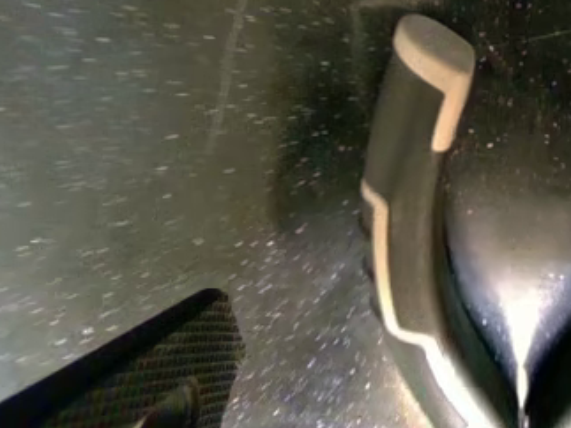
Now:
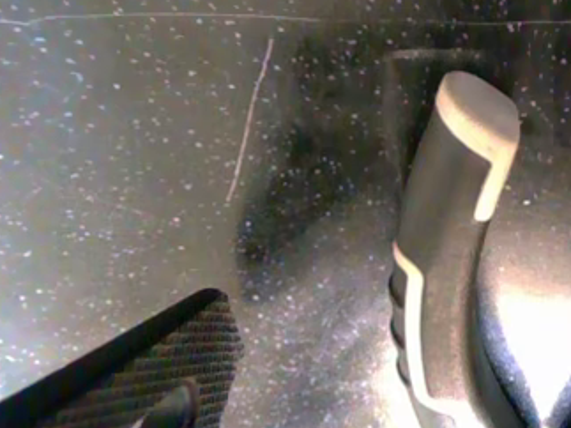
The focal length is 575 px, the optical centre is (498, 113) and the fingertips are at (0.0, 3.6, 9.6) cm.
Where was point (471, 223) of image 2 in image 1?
[429, 154]
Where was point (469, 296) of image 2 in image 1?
[433, 228]
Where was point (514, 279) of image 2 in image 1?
[481, 221]
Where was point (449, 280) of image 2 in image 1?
[412, 210]
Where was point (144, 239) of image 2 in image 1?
[133, 188]
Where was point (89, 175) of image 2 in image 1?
[79, 126]
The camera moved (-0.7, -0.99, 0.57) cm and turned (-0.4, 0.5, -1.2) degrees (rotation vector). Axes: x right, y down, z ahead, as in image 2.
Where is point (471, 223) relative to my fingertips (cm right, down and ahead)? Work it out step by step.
Match in image 1: (429, 154)
Lens distortion: small
With the camera's turn undone = (429, 154) rotated by (0.4, -0.5, 1.2) degrees = (423, 149)
Shift in y = 149 - 223 = -74 px
Pixels from centre = 149 - 113 = 36 px
Depth = (focal length * move down - pixels from centre * move ahead) / shift = (575 * (-0.99) - 36 * 0.57) / (-74) = (-569.25 - 20.52) / (-74) = -589.77 / (-74) = 8.0 cm
Right of the camera = (x - centre x) * depth / focal length = (471 - 498) * 8.0 / 575 = -0.4 cm
Down from the camera = (y - centre y) * depth / focal length = (223 - 113) * 8.0 / 575 = 1.5 cm
Offset = (right, down, depth) - fingertips = (-0.4, 1.5, 8.0) - (0.0, 3.6, 9.6) = (-0.4, -2.1, -1.6) cm
Between the fingers? no
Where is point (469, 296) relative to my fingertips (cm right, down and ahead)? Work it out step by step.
Match in image 1: (433, 228)
Lens distortion: small
With the camera's turn undone = (433, 228) rotated by (0.4, -0.5, 1.2) degrees = (426, 223)
Shift in y = 223 - 296 = -73 px
Pixels from centre = 223 - 113 = 110 px
Depth = (focal length * move down - pixels from centre * move ahead) / shift = (575 * (-0.99) - 110 * 0.57) / (-73) = (-569.25 - 62.7) / (-73) = -631.95 / (-73) = 8.7 cm
Right of the camera = (x - centre x) * depth / focal length = (469 - 498) * 8.7 / 575 = -0.4 cm
Down from the camera = (y - centre y) * depth / focal length = (296 - 113) * 8.7 / 575 = 2.8 cm
Offset = (right, down, depth) - fingertips = (-0.4, 2.8, 8.7) - (0.0, 3.6, 9.6) = (-0.4, -0.8, -0.9) cm
Between the fingers? maybe
